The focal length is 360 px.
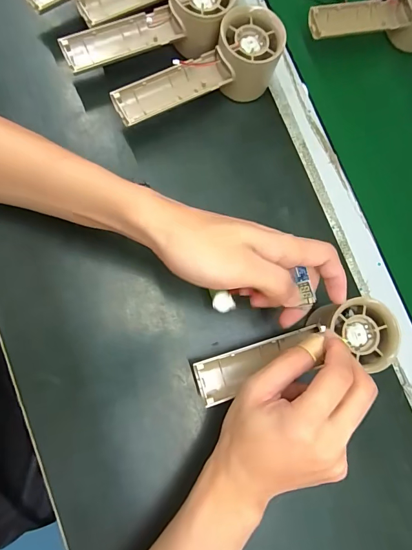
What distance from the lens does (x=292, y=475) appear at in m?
0.222

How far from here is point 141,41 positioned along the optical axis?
0.330 m

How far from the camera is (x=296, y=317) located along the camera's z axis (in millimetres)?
267

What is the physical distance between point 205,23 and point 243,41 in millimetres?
35

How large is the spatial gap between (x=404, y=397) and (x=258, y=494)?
0.174m

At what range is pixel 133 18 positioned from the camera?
32.4 cm

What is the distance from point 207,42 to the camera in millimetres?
326

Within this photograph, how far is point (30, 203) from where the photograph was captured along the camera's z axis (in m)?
0.259

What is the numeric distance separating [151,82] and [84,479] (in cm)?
33.2

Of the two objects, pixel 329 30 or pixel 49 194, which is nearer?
pixel 49 194

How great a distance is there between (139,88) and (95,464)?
31.4cm

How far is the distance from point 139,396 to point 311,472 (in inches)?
5.79

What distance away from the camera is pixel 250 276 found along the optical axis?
0.209 metres

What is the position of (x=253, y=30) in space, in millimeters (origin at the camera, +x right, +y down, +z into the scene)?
(42, -217, 318)

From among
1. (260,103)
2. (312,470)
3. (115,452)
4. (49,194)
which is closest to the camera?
(312,470)

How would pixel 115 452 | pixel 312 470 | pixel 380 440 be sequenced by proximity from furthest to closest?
1. pixel 380 440
2. pixel 115 452
3. pixel 312 470

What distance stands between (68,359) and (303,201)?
25.6cm

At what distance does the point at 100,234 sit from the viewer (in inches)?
12.28

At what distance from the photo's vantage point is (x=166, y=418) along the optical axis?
0.298 m

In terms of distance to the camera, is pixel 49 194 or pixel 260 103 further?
pixel 260 103

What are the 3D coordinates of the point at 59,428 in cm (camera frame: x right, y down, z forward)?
(-11.6, 12.1, 28.9)

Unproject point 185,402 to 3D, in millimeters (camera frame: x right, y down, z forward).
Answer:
(-17, 106, 300)

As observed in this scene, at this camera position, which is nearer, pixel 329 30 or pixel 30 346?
pixel 30 346
